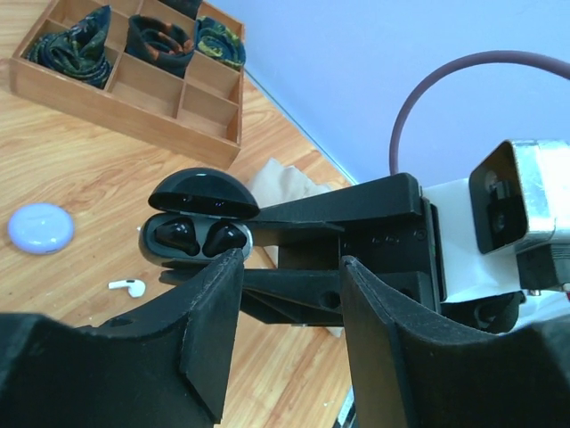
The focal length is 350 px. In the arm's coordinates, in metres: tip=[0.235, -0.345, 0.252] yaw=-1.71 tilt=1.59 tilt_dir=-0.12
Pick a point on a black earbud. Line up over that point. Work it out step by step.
Black earbud: pixel (224, 236)
Spot straight below the gripper: (266, 280)
Error right in the image ≈ -0.027 m
Error up in the image ≈ 0.006 m
Image right, in the arm's axes = (cos(yaw), sin(yaw)) = (cos(-1.71), sin(-1.71)) = (-0.139, -0.990)
Image up, in the arm's axes = (-sin(yaw), cos(yaw)) = (0.990, -0.139)
Move = error right * image right + error up * image up = -0.027 * (-0.139, -0.990) + 0.006 * (0.990, -0.139) = (0.010, 0.026) m
New position = tip + move = (0.235, -0.345) + (0.010, 0.026) = (0.245, -0.319) m
Distance to move = sqrt(0.010^2 + 0.026^2) = 0.028 m
Lined up before the move (within 0.02 m)? 0.028 >= 0.02, so no
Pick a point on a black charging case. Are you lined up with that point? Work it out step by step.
Black charging case: pixel (202, 195)
Spot straight below the gripper: (266, 280)
Error right in the image ≈ -0.042 m
Error up in the image ≈ 0.013 m
Image right, in the arm's axes = (cos(yaw), sin(yaw)) = (cos(-1.71), sin(-1.71)) = (-0.139, -0.990)
Image up, in the arm's axes = (-sin(yaw), cos(yaw)) = (0.990, -0.139)
Move = error right * image right + error up * image up = -0.042 * (-0.139, -0.990) + 0.013 * (0.990, -0.139) = (0.019, 0.040) m
New position = tip + move = (0.235, -0.345) + (0.019, 0.040) = (0.254, -0.305) m
Distance to move = sqrt(0.019^2 + 0.040^2) = 0.044 m
Lined up (within 0.02 m)? 0.044 >= 0.02, so no
